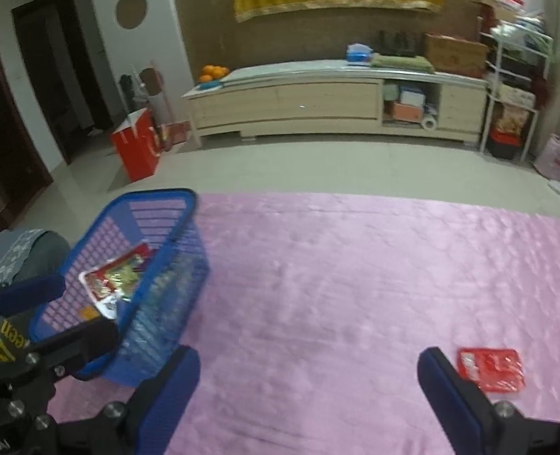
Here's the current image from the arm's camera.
Input: what is distance between the surface at <452, 416> and the flat red foil snack packet at <493, 368>
Measure in centimetres.
Output: Just about 28.1cm.
Input: depth of the pink quilted tablecloth at <355, 278>
Measure in centimetres.
Output: It's roughly 38.0cm from the lens.
Input: Let me know the depth of the flat red foil snack packet at <493, 368>. Measure in centimetres.
Output: Somewhere near 24.1cm.
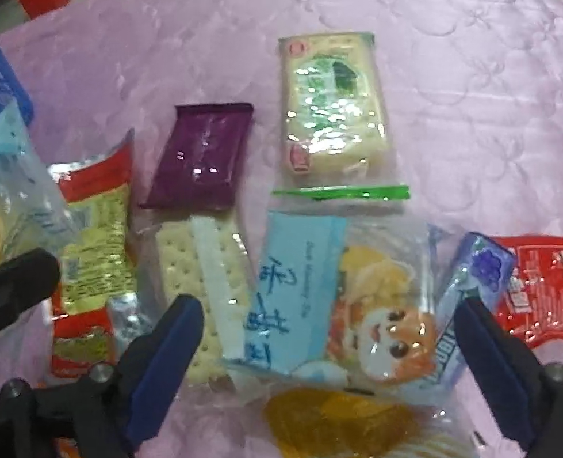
Input: what is distance between the matching light-blue bag at <327, 302> and the surface at <521, 377>
Measure in centimetres.
Output: Just about 7.0cm.
Input: depth of the matching light-blue bag at <327, 302>
Measure in centimetres.
Output: It's roughly 12.0cm from the lens.
Input: Let me know the depth of the surface at <433, 150>. Measure in centimetres.
Output: Somewhere near 18.0cm.
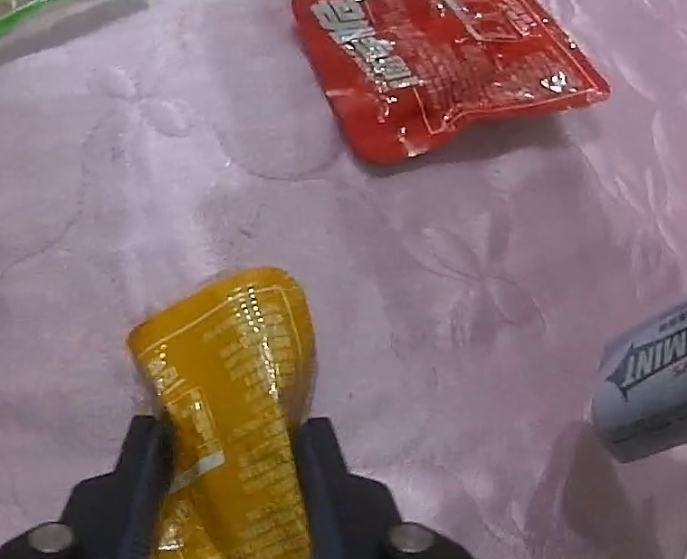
Input: what is distance between the pink quilt at <128, 189> and the surface at <160, 33>
Measure in centimetres.
Output: Just about 6.3cm.
Input: depth of the pink quilt at <128, 189>
Measure in centimetres.
Output: It's roughly 15.6cm from the lens.
Input: Let me know the depth of the surface at <406, 540>. Measure in centimetres.
Output: Somewhere near 7.5cm.
